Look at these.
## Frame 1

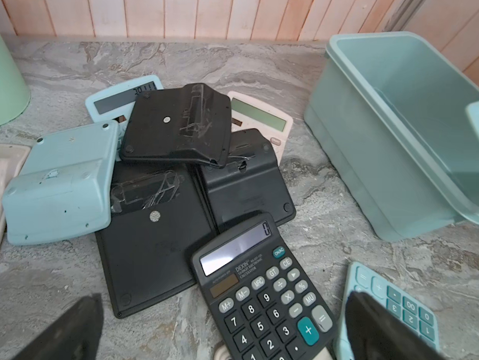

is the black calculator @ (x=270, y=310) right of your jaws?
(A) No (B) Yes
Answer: (B)
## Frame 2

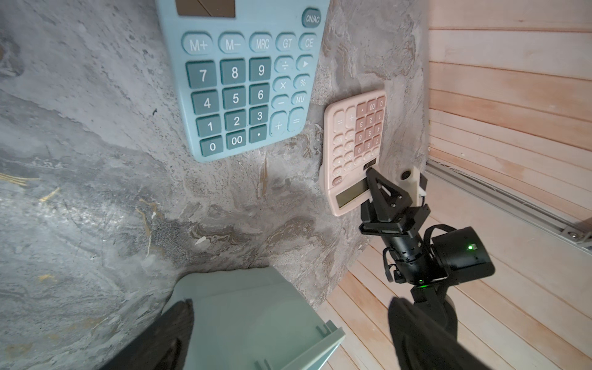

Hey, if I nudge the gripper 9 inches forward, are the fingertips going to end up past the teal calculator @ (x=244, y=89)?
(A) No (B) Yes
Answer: (B)
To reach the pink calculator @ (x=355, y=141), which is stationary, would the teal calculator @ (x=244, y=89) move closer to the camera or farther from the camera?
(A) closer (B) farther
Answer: (B)
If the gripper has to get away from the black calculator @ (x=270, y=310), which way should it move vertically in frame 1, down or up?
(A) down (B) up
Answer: (B)
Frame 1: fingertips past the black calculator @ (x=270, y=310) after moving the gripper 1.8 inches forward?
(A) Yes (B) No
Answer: (B)
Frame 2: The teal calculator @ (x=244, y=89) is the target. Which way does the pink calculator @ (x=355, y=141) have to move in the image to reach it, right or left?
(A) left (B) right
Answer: (A)
